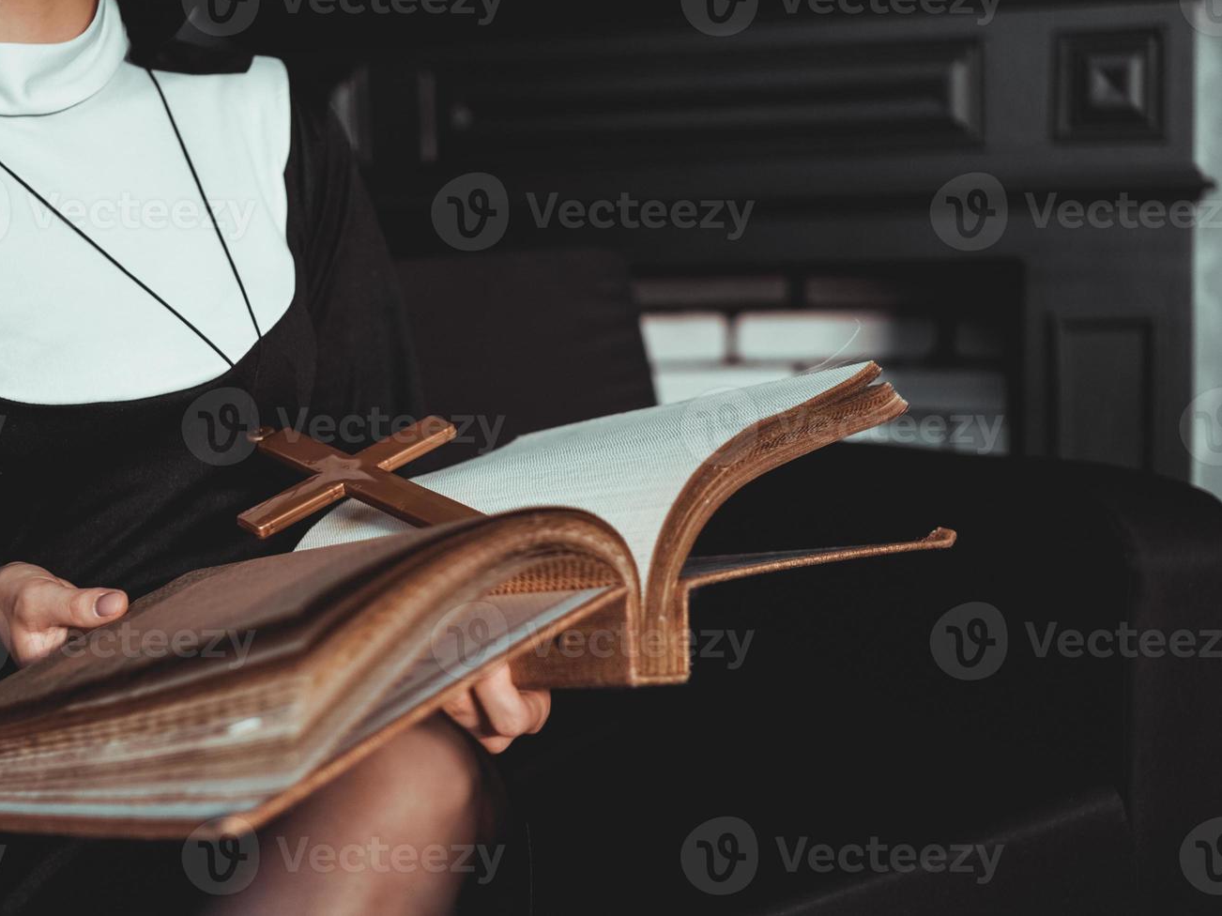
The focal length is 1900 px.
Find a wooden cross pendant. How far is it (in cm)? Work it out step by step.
Location: (355, 479)
Edge pixels: (238, 515), (479, 512)
Span in the image = √((479 - 238)² + (515 - 512)²) = 241 px
Real span ≈ 10.0 cm
Depth = focal length × real span / span in the image = 1900 × 10.0 / 241 = 78.8 cm
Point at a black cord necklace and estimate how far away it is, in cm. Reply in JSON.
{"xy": [86, 236], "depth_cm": 88.7}
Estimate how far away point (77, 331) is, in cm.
86.2
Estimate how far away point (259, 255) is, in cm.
94.4
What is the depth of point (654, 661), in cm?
66.5
